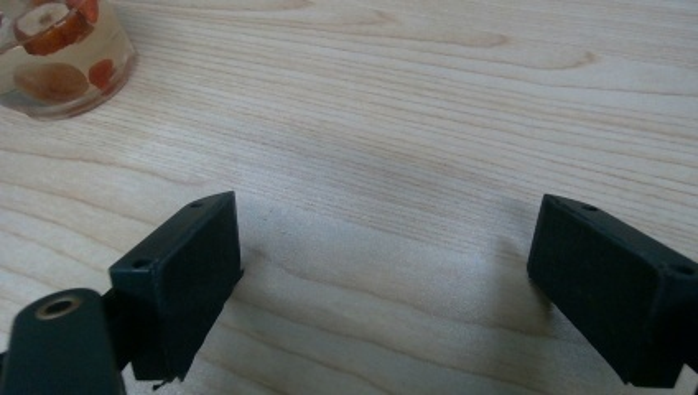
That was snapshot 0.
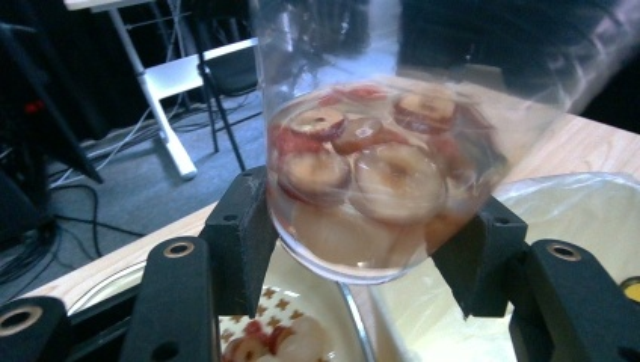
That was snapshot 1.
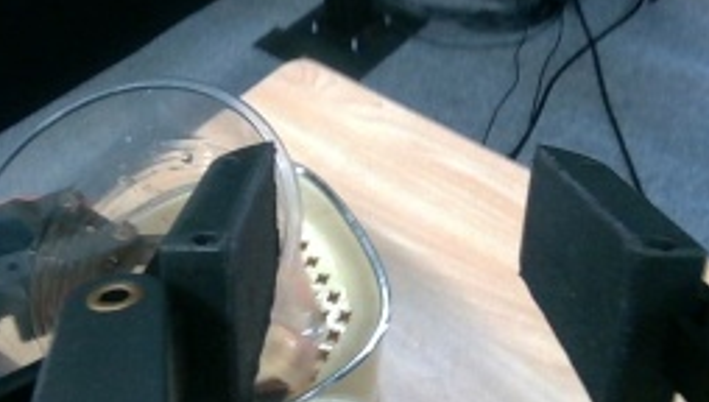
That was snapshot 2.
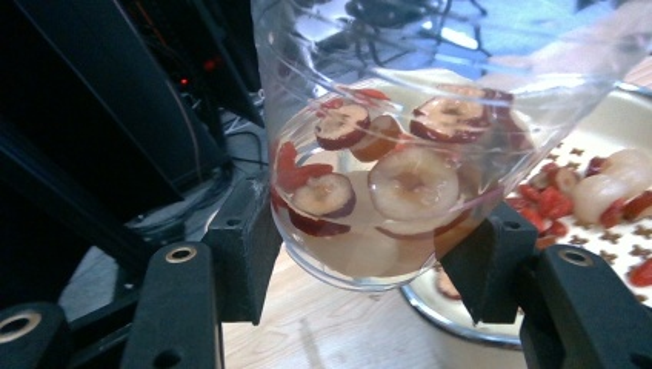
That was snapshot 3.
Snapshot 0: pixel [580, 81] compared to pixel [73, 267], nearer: pixel [73, 267]
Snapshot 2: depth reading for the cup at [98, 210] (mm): 200
